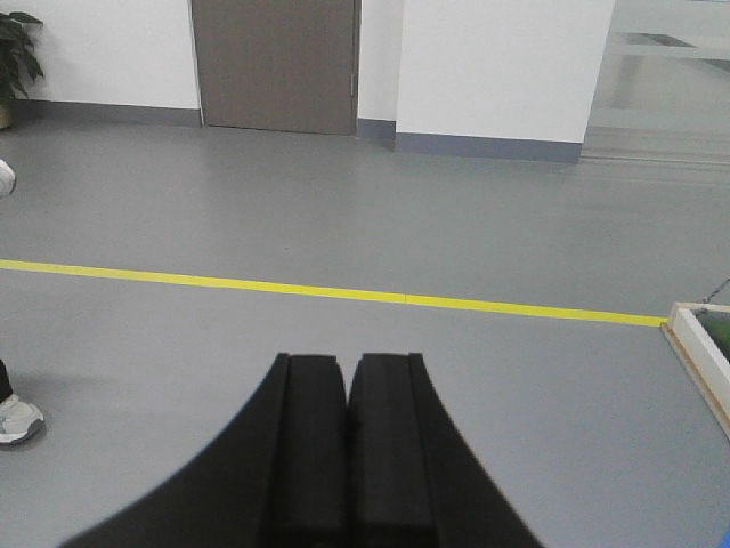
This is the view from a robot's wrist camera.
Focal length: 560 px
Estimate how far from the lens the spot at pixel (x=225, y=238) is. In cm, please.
209 cm
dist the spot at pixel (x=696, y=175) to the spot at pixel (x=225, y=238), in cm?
226 cm
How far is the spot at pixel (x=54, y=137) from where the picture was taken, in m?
3.08 m
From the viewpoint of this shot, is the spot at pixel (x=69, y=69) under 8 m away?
yes
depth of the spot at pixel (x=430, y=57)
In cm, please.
276 cm
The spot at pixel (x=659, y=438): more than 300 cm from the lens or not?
no
